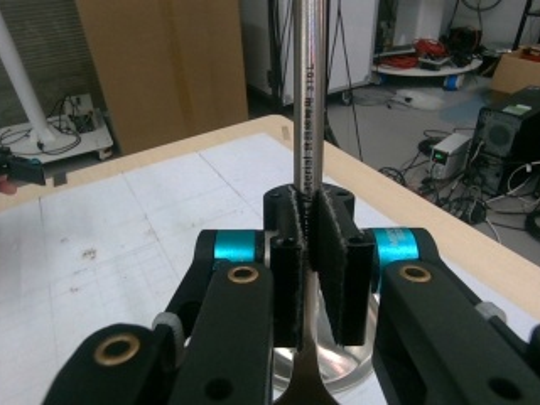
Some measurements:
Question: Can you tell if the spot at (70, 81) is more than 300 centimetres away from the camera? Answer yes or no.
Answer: no

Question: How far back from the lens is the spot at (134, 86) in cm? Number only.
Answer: 181.0

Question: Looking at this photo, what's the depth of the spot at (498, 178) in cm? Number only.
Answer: 149.5

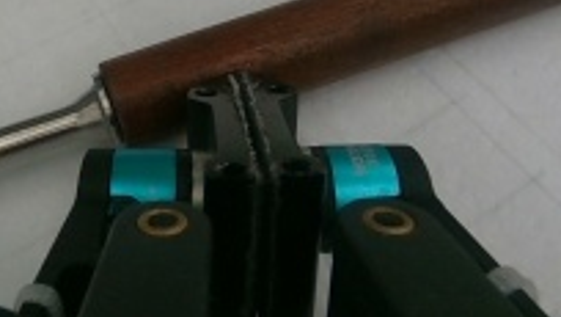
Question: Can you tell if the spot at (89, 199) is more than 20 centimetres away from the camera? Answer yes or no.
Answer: no

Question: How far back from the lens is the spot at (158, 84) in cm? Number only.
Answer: 9.1

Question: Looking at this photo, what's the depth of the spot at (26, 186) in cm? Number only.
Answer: 10.4

